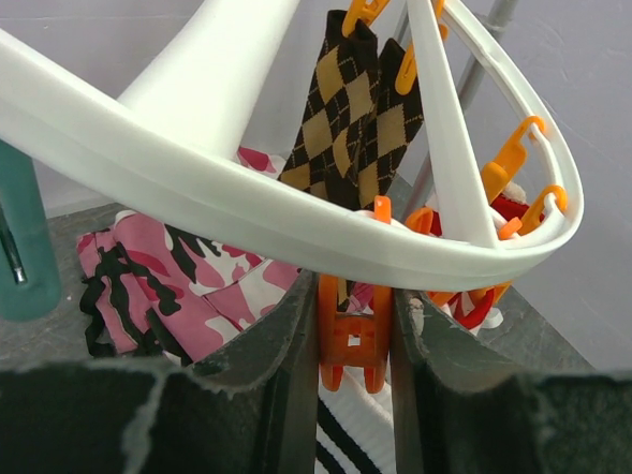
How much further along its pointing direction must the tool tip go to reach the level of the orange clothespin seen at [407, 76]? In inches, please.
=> 9.3 in in the pointing direction.
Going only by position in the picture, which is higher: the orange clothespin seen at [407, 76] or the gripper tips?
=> In the picture, the orange clothespin seen at [407, 76] appears higher than the gripper tips.
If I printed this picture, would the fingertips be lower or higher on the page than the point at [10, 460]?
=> In the picture, the fingertips appear higher than the point at [10, 460].
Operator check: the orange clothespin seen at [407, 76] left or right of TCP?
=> Pretty sure it's right.
